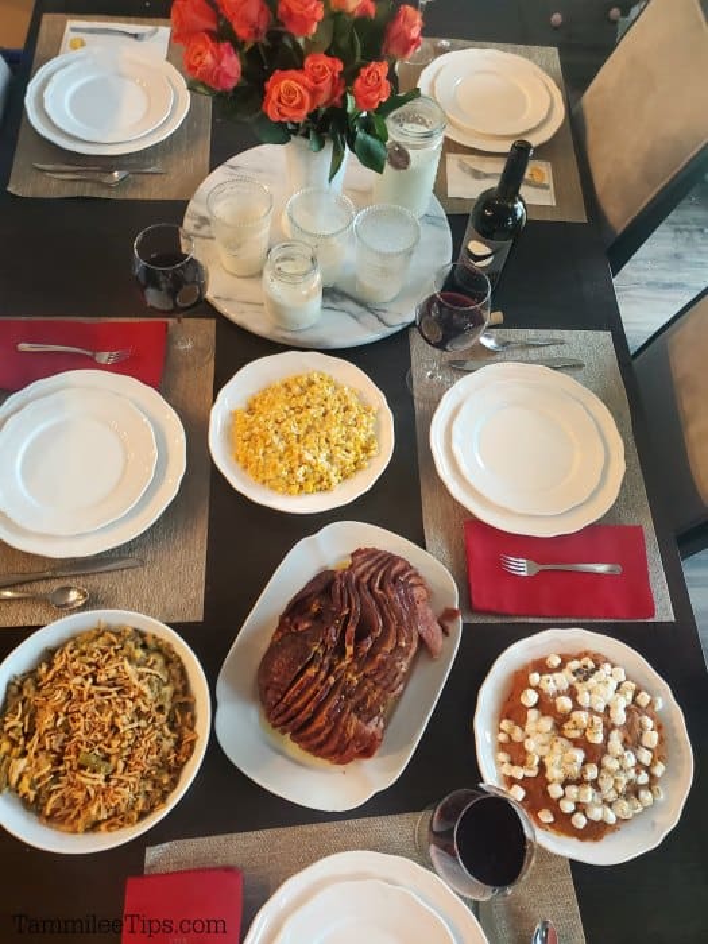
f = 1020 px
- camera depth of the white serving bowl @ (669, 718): 1238 millimetres
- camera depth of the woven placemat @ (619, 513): 1401 millimetres
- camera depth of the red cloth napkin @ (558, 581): 1333 millimetres
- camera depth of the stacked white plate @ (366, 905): 1108 millimetres
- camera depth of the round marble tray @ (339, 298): 1519 millimetres
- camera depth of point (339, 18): 1259 millimetres
